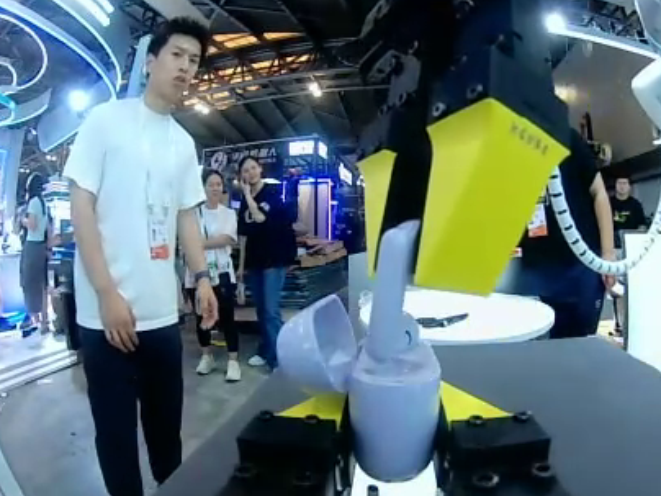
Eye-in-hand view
farther from lens, the spot at pixel column 319, row 431 or the spot at pixel column 166, row 495 ... the spot at pixel column 166, row 495
the spot at pixel column 578, row 33 camera distance ... 2.363 meters
the spot at pixel column 576, row 382 observed depth ... 0.401 meters
the spot at pixel column 535, row 377 camera range ... 0.451 meters
the spot at pixel column 635, row 465 depth estimate ... 0.183 meters
